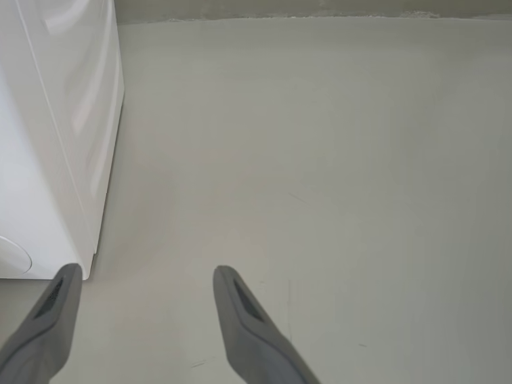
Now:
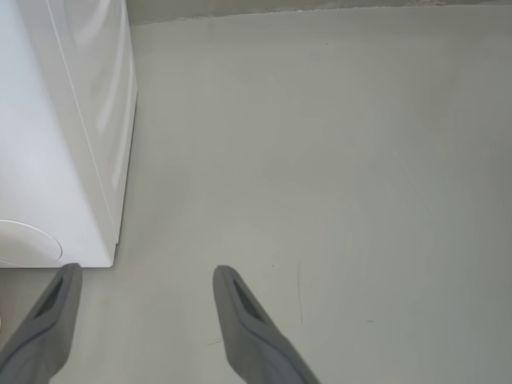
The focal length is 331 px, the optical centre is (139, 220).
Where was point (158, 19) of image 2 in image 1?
[148, 19]
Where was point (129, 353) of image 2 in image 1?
[102, 378]
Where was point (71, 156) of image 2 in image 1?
[37, 156]
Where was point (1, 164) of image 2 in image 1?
out of view
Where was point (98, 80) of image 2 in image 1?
[76, 73]
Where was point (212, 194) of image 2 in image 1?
[200, 202]
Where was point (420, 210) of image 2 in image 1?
[418, 227]
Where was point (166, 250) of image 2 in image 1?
[148, 262]
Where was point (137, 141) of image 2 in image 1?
[121, 144]
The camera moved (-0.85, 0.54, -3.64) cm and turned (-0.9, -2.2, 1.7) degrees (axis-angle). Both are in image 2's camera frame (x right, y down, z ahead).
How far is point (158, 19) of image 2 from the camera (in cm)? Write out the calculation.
Match in image 1: (148, 19)
Lens distortion: small
Without the rotation = (148, 19) rotated by (0.9, 2.2, -1.7) degrees = (155, 11)
Disparity in y = 11 − 19 = -8 px, too small to triangulate
Estimated depth ≈ 78.0 cm
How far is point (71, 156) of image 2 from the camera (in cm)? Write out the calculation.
Match in image 1: (37, 156)
Lens distortion: small
Without the rotation = (37, 156) rotated by (0.9, 2.2, -1.7) degrees = (49, 154)
Disparity in x = 49 − 71 = -22 px
Pixels from centre = 49 − 139 = -90 px
Depth = (focal length × move right − pixels from centre × move ahead) / disparity = (331 × (-0.85) − (-90) × (-3.64)) / (-22) = (-281.35 − 327.6) / (-22) = -608.95 / (-22) = 27.7 cm
